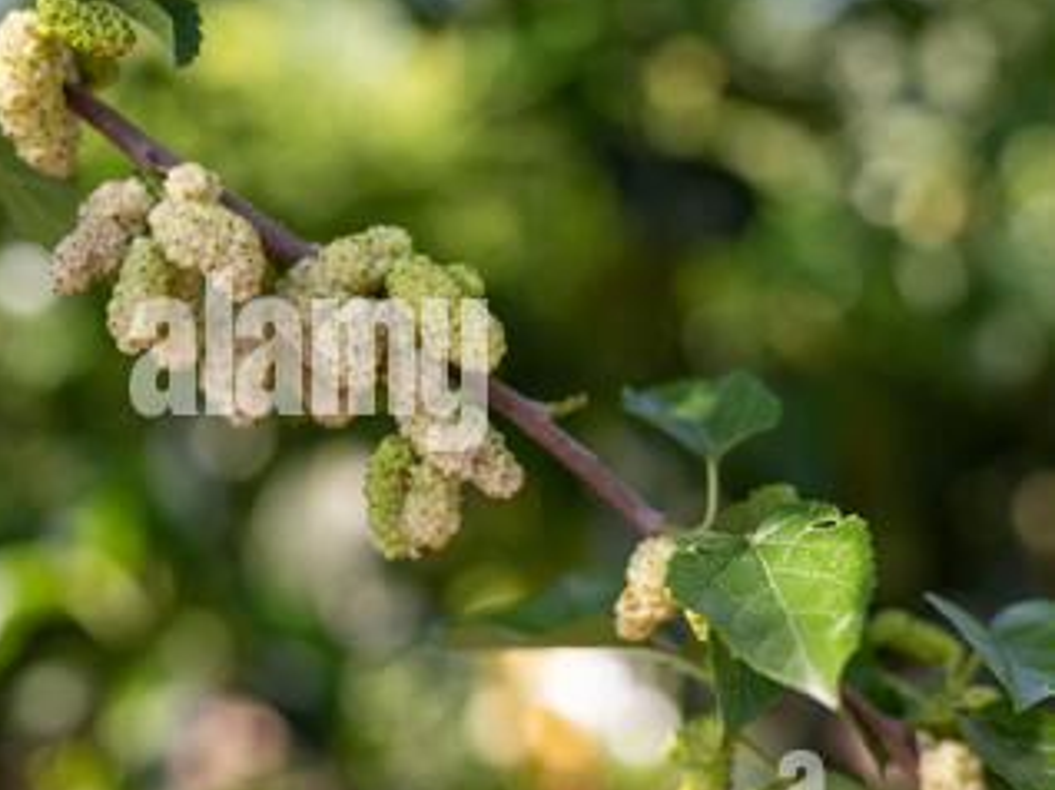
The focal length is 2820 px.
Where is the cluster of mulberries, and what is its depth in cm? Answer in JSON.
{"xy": [247, 386], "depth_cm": 35.9}
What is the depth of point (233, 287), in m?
0.353
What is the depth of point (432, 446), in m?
0.359
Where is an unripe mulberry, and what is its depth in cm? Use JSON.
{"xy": [34, 94], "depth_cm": 36.7}
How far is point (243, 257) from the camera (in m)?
0.352
